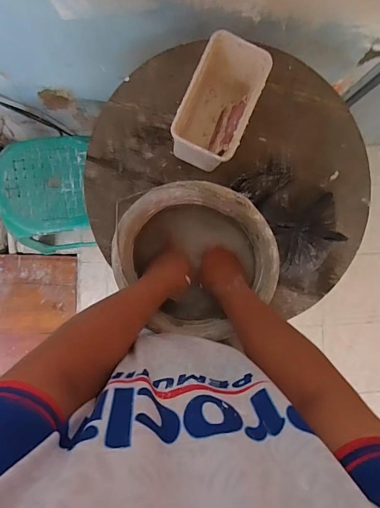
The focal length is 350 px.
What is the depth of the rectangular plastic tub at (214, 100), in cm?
63.9
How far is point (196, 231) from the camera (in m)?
0.538
